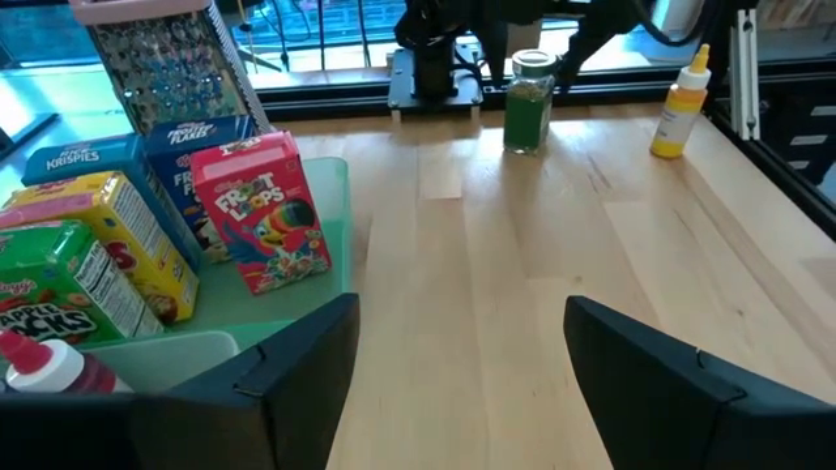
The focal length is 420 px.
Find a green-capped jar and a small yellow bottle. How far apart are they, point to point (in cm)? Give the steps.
Green-capped jar: pixel (528, 99), depth: about 45.5 cm
Small yellow bottle: pixel (681, 106), depth: about 44.2 cm
Difference in the image plane: about 15.9 cm
Depth difference = 45.5 - 44.2 = 1.3 cm
Distance = sqrt(difference in the image plane^2 + depth difference^2) = sqrt(15.9^2 + 1.3^2) = 16.0 cm
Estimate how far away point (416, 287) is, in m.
0.365
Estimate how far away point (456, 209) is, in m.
0.438
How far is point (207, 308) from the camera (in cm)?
35.8
